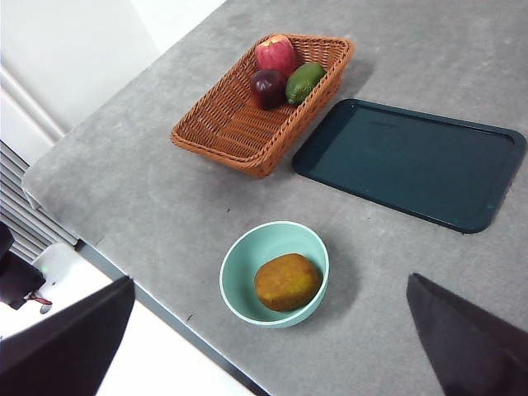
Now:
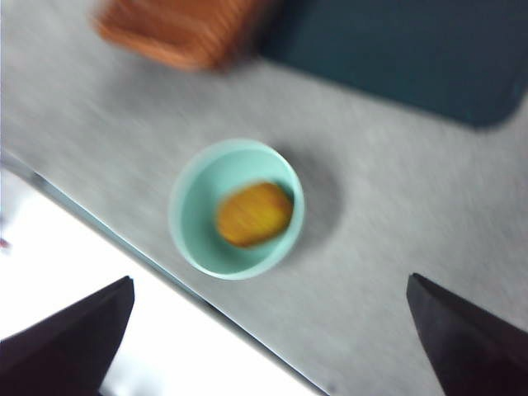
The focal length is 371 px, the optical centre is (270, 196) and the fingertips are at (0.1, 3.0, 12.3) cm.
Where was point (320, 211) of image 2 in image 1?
[341, 288]
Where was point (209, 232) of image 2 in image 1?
[245, 294]
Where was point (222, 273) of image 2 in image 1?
[251, 319]
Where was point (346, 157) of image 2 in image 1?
[361, 246]
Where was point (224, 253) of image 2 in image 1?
[256, 311]
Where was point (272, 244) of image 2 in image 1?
[298, 309]
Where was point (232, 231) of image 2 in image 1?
[267, 289]
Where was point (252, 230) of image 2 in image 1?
[286, 289]
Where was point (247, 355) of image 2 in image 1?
out of view
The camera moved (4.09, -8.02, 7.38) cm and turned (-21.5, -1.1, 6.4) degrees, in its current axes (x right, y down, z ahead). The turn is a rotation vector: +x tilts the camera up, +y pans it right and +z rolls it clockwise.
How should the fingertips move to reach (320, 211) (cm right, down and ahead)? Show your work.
Same point in image 1: (341, 288)
Lens distortion: small
With the camera's turn undone = (341, 288) rotated by (21.5, 1.1, -6.4) degrees = (349, 138)
Parallax in y = 138 - 211 = -73 px
Pixels from centre = 138 - 196 = -58 px
Depth = (focal length * move down - pixels from centre * move ahead) / parallax = (371 * (-8.02) - (-58) * 7.38) / (-73) = (-2975.42 - (-428.04)) / (-73) = -2547.38 / (-73) = 34.9 cm
Right of the camera = (x - centre x) * depth / focal length = (320 - 270) * 34.9 / 371 = 4.7 cm
Down from the camera = (y - centre y) * depth / focal length = (211 - 196) * 34.9 / 371 = 1.4 cm
From the fingertips = (right, down, depth) - fingertips = (4.7, 1.4, 34.9) - (0.1, 3.0, 12.3) = (4.6, -1.6, 22.6) cm
Would the fingertips close on that exact spot? no
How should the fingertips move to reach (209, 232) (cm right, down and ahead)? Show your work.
Same point in image 1: (245, 294)
Lens distortion: small
With the camera's turn undone = (245, 294) rotated by (21.5, 1.1, -6.4) degrees = (256, 154)
Parallax in y = 154 - 232 = -78 px
Pixels from centre = 154 - 196 = -42 px
Depth = (focal length * move down - pixels from centre * move ahead) / parallax = (371 * (-8.02) - (-42) * 7.38) / (-78) = (-2975.42 - (-309.96)) / (-78) = -2665.46 / (-78) = 34.2 cm
Right of the camera = (x - centre x) * depth / focal length = (209 - 270) * 34.2 / 371 = -5.6 cm
Down from the camera = (y - centre y) * depth / focal length = (232 - 196) * 34.2 / 371 = 3.3 cm
From the fingertips = (right, down, depth) - fingertips = (-5.6, 3.3, 34.2) - (0.1, 3.0, 12.3) = (-5.7, 0.3, 21.9) cm
Would the fingertips close on that exact spot? no
